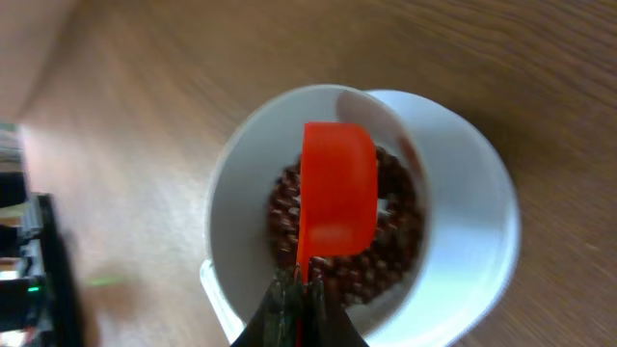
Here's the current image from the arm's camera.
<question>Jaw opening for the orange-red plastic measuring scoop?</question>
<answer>around 0.027 metres</answer>
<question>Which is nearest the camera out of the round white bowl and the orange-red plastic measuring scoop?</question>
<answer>the orange-red plastic measuring scoop</answer>
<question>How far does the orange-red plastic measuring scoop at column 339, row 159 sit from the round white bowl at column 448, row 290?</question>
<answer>around 0.088 metres</answer>
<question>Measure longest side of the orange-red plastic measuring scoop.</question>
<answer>around 0.049 metres</answer>
